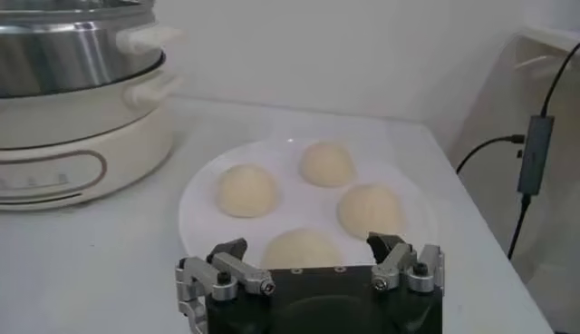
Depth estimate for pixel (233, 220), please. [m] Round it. About 0.37 m.
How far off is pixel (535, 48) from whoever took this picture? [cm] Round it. About 56 cm.
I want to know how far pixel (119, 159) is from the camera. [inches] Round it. About 15 in.
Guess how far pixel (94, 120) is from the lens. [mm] About 341 mm.
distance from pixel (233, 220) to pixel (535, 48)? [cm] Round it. About 63 cm.
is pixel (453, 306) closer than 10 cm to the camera No.
